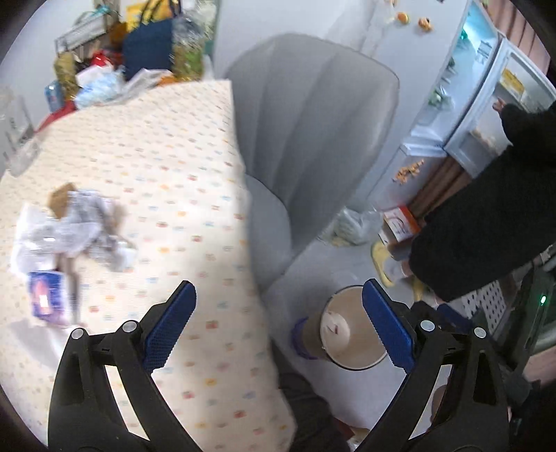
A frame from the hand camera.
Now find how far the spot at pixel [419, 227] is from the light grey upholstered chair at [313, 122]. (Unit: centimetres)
Roughly 109.7 cm in a straight line.
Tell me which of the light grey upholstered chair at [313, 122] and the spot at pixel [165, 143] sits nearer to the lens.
The spot at pixel [165, 143] is closer.
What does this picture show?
A dark robotic gripper reaches into a room with a patterned cloth-covered table, a grey chair, an open fridge and a round container on the grey floor.
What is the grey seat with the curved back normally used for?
Sitting on
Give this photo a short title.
Gripper beside a dining table
